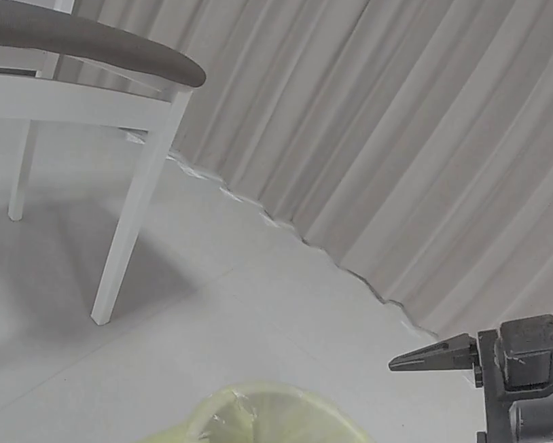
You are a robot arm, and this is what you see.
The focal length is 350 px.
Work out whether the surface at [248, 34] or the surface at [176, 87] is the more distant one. the surface at [248, 34]
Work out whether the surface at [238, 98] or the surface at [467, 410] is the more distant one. the surface at [238, 98]
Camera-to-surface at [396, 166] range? 1.39m
